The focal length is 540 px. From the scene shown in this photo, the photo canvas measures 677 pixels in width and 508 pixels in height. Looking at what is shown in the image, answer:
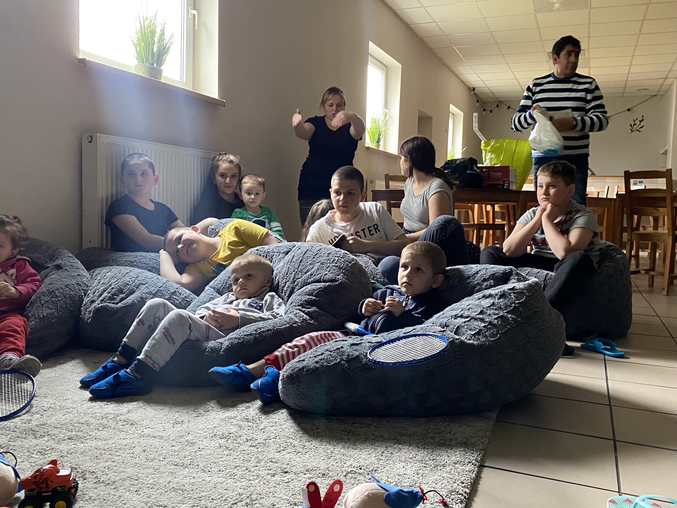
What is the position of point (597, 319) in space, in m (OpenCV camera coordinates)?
(1.11, 0.28, 2.31)

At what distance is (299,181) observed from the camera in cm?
375

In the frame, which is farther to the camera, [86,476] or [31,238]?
[31,238]

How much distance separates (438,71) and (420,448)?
6858 mm

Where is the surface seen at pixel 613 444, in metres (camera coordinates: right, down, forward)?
(0.65, 0.45, 1.27)

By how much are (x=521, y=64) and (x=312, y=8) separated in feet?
14.3

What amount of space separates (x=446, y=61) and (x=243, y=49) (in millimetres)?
4749

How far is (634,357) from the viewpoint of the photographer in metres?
2.08

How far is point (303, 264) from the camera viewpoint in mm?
1980

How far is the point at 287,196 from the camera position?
404 cm

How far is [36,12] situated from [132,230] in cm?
97

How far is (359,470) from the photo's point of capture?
108 centimetres

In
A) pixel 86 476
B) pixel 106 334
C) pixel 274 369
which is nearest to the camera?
pixel 86 476

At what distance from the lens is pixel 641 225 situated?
24.9 feet

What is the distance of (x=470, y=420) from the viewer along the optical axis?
135 cm

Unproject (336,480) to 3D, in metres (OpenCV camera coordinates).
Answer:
(0.00, 0.38, 0.91)

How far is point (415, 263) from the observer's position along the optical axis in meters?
1.76

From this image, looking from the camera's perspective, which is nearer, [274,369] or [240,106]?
[274,369]

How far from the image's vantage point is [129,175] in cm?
257

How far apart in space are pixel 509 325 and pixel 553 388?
0.41 m

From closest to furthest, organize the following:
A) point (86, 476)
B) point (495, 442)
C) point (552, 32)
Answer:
point (86, 476), point (495, 442), point (552, 32)

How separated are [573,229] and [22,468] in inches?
84.9

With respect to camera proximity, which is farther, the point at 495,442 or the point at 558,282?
the point at 558,282
